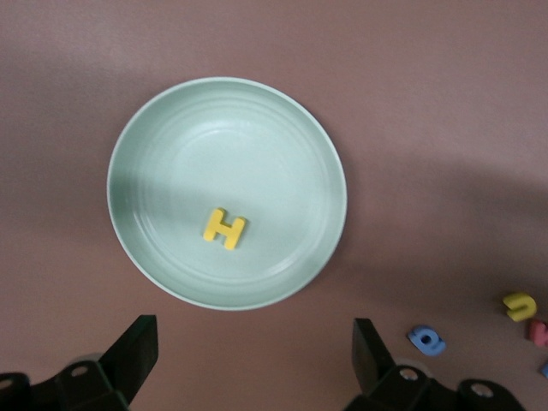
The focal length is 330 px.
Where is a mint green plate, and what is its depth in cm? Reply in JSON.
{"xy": [227, 143], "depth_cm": 28.6}
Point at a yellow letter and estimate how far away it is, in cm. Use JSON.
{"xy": [216, 226], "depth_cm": 29.6}
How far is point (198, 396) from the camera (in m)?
0.360
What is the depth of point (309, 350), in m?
0.341
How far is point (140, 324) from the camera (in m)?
0.138
